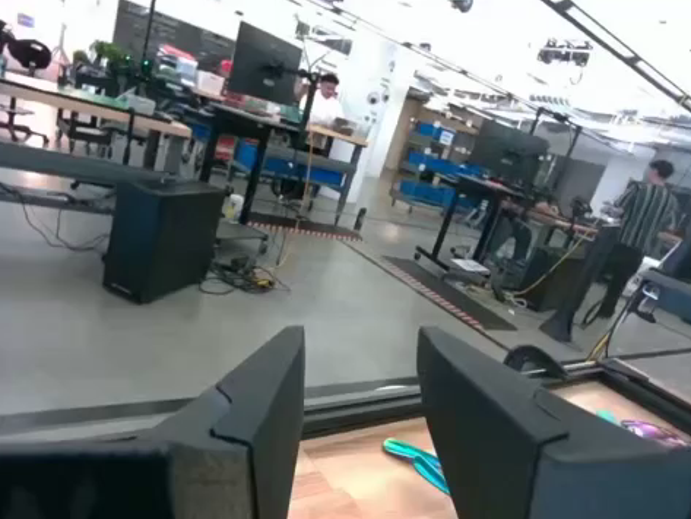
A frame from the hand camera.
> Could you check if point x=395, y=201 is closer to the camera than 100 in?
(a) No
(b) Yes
a
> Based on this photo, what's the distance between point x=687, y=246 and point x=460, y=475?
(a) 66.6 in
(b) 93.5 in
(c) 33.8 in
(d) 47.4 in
d
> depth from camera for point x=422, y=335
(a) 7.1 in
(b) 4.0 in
b
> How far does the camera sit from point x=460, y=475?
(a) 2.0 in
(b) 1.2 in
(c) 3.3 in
c
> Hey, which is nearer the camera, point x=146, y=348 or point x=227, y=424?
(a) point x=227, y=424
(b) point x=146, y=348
a
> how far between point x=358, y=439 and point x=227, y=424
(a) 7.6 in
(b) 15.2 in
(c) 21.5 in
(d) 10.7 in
b
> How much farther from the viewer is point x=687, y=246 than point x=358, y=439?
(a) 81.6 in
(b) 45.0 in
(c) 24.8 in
c
